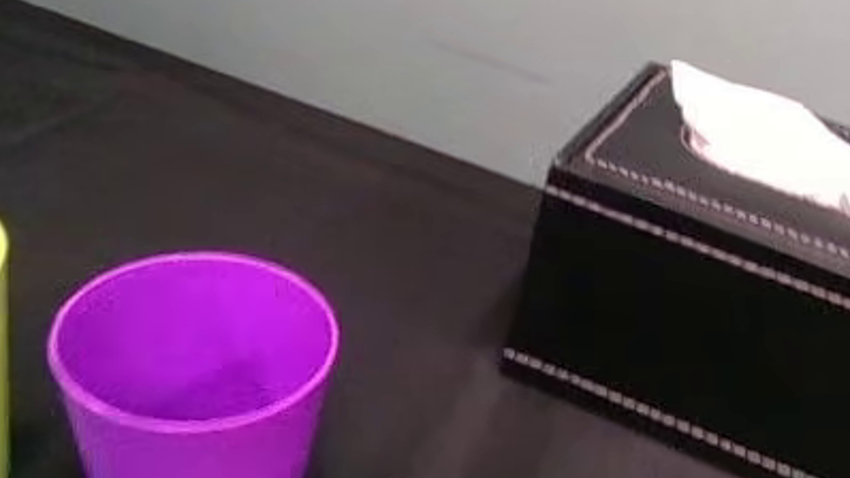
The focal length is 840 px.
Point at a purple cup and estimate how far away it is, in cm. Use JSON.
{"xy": [191, 357], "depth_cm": 23.4}
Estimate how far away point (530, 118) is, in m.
0.727
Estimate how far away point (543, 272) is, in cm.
29.9
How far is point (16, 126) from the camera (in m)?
0.403
